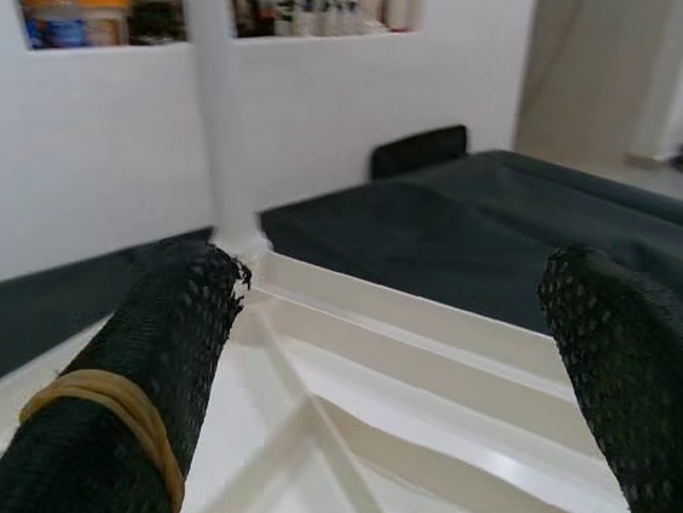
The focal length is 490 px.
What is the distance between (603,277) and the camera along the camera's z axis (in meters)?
0.082

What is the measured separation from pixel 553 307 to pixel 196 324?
0.218 feet

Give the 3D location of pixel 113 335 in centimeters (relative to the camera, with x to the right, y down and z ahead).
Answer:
(-3.2, 1.1, 6.8)

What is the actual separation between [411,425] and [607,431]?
0.210 m

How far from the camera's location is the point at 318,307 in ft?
1.190

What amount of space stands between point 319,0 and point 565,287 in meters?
1.087

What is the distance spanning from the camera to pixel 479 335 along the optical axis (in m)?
0.329

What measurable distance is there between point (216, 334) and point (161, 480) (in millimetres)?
26

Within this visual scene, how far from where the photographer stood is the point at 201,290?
8.1 cm

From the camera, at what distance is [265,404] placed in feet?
0.971

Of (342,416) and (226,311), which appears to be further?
(342,416)

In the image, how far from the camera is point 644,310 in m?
0.073

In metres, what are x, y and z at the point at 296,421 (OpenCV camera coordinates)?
(-0.026, 0.096, 0.284)

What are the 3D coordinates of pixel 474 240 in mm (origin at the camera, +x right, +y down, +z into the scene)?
(141, -18, 514)

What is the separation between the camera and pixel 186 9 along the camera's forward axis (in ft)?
0.867

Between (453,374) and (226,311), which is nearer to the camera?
(226,311)

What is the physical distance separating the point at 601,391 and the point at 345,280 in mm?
283

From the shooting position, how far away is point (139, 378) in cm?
6.2

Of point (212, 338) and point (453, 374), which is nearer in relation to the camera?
point (212, 338)

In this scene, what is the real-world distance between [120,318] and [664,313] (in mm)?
80

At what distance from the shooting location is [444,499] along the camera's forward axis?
9.50 inches
